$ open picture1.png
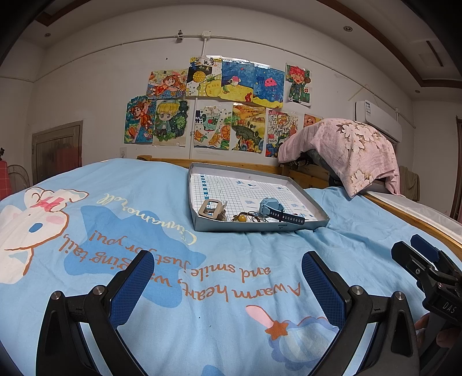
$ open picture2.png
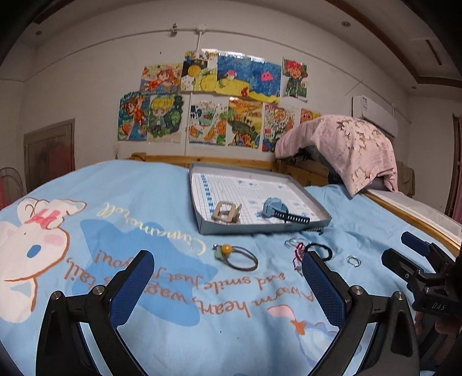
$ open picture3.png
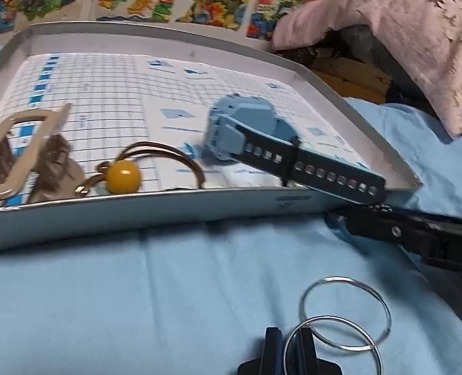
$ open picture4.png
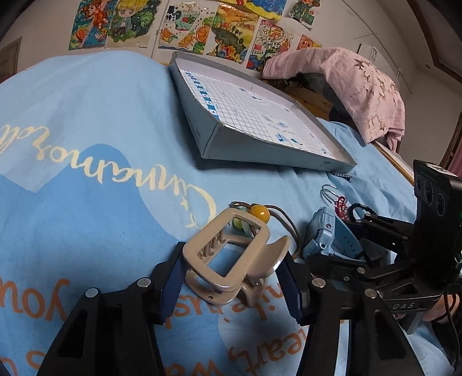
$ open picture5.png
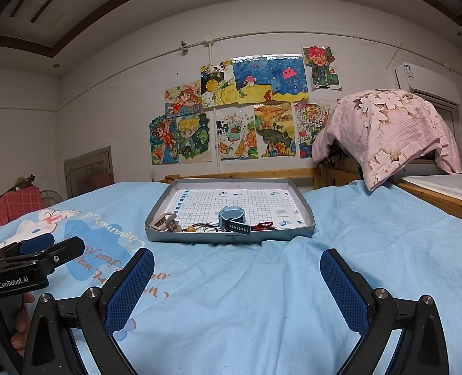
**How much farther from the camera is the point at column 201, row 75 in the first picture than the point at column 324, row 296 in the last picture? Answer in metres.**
0.904 meters

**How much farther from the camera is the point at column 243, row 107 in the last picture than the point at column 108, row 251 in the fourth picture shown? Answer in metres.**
1.214 meters

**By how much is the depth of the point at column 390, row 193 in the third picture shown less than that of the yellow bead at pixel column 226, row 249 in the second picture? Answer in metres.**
0.061 meters

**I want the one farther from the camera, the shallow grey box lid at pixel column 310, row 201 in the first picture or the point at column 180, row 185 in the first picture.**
The shallow grey box lid at pixel column 310, row 201 in the first picture

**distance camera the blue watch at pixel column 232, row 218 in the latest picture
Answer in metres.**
0.375 meters

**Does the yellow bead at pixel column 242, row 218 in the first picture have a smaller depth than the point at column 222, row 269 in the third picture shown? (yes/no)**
No

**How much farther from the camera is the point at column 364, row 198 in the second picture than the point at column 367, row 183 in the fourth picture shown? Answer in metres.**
0.221 meters

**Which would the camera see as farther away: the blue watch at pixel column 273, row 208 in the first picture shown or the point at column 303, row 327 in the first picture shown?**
The blue watch at pixel column 273, row 208 in the first picture shown

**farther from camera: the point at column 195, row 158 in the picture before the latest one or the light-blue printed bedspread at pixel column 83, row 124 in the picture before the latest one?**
The point at column 195, row 158 in the picture before the latest one

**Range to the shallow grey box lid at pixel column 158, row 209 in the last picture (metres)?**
0.468 meters

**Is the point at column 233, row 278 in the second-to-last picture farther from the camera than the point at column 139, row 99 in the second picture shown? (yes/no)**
No

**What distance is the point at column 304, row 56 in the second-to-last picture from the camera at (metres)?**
0.686 meters

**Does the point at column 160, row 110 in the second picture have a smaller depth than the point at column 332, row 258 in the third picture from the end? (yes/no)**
No

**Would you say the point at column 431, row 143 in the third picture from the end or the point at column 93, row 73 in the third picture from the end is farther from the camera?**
The point at column 431, row 143 in the third picture from the end

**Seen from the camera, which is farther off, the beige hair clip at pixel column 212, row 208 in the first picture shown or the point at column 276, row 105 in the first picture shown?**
The point at column 276, row 105 in the first picture shown

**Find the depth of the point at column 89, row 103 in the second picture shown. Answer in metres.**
0.937 meters

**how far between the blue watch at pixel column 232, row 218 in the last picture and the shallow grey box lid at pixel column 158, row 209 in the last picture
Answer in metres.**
0.205 meters

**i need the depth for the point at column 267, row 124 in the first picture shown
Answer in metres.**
1.252 meters

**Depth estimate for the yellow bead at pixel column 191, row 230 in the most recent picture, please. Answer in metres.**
0.389 meters

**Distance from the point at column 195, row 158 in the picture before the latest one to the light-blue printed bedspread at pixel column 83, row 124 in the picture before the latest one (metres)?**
0.106 meters

